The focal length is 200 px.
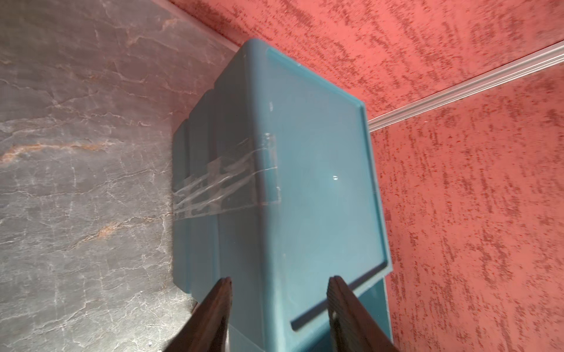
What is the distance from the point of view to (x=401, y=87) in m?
0.613

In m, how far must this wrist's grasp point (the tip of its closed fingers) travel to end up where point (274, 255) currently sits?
0.032

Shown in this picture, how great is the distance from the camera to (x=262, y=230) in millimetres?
127

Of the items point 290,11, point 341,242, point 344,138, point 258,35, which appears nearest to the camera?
point 341,242

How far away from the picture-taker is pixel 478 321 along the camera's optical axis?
523mm

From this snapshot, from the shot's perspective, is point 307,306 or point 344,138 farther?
point 344,138

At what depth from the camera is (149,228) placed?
271 mm

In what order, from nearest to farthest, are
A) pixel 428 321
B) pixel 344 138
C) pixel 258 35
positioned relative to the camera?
pixel 344 138, pixel 258 35, pixel 428 321

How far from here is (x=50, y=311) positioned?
20.3 cm

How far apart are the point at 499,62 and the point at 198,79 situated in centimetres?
75.6

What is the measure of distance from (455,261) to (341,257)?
625 mm

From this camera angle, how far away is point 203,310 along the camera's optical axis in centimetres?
7.2

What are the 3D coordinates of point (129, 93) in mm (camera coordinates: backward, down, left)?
(-284, -109, 216)

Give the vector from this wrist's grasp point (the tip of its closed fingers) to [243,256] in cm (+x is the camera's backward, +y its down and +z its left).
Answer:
(-4.1, 0.2, 2.5)

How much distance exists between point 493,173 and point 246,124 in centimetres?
72.8

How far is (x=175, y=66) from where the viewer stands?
0.335 m

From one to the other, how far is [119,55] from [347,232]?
377 millimetres

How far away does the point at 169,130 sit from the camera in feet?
1.022

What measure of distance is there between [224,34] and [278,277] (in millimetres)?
478

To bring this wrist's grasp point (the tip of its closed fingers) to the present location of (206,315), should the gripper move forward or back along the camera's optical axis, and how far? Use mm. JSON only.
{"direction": "back", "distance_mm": 26}

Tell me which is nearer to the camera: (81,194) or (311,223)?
(311,223)

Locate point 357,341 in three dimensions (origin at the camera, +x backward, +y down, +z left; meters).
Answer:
(-0.062, 0.049, -0.025)

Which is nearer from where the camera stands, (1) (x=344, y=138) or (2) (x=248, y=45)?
(2) (x=248, y=45)

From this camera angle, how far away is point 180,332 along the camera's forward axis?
63 millimetres

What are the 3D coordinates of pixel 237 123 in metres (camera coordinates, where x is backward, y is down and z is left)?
(-0.156, -0.038, 0.033)

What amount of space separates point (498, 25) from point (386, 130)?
385 millimetres

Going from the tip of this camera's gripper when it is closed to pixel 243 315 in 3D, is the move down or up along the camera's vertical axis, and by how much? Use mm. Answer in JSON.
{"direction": "down", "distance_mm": 36}
